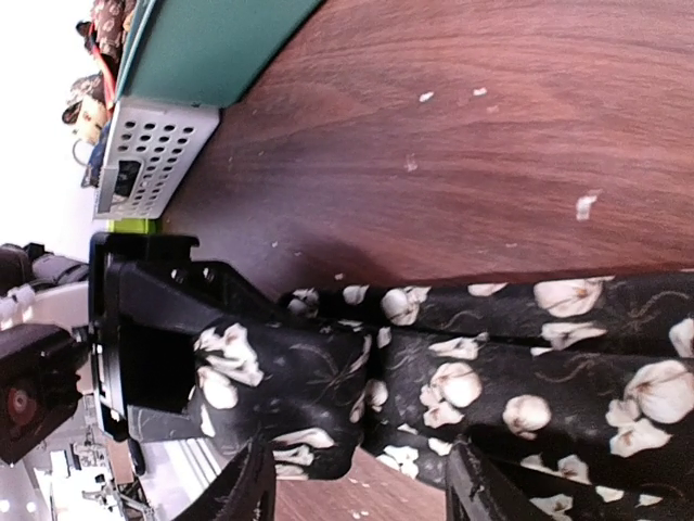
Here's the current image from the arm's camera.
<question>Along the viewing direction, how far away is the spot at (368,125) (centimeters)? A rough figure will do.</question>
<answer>14</answer>
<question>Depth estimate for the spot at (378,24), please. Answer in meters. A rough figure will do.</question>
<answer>0.14</answer>
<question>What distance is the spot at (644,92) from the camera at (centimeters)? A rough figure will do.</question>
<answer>7</answer>
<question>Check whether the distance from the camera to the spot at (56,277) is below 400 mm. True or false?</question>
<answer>true</answer>
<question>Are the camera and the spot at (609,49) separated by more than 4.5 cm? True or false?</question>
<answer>true</answer>
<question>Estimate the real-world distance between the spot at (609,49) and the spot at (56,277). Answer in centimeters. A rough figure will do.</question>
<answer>26</answer>
